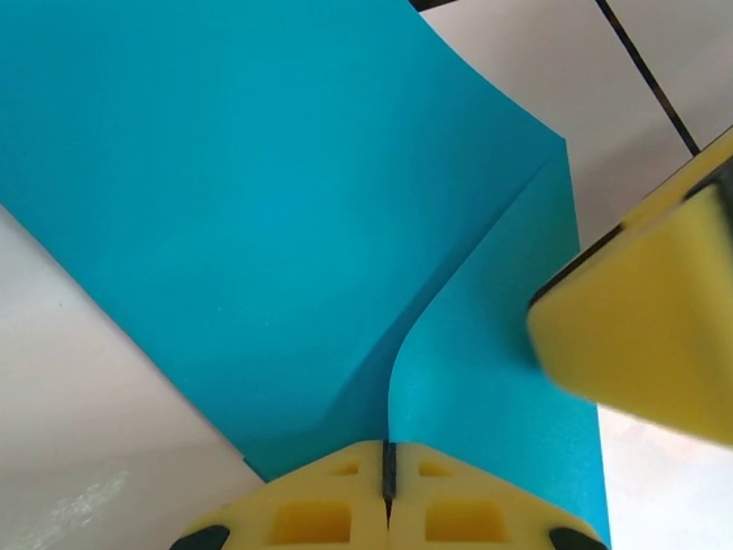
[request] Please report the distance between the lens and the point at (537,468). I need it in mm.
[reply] 102
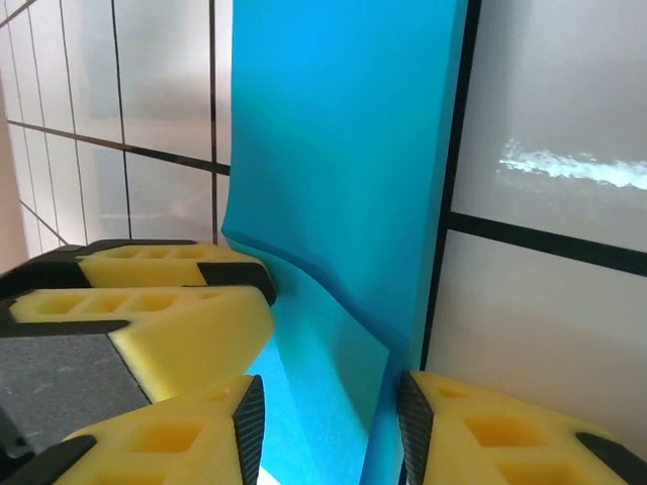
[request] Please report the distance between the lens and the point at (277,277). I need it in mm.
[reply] 132
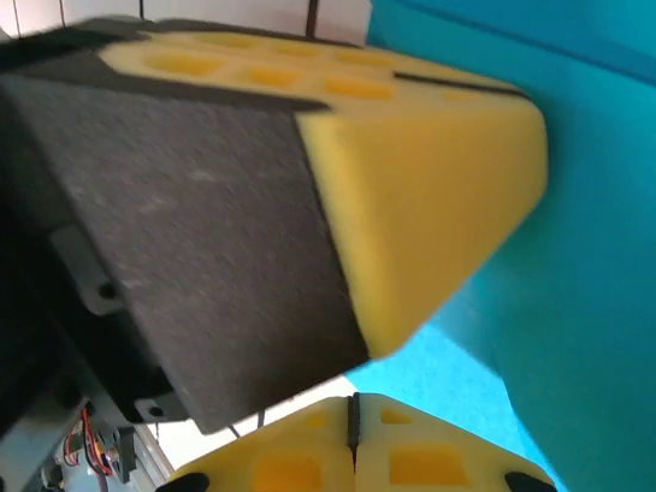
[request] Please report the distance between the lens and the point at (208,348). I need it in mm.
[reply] 68
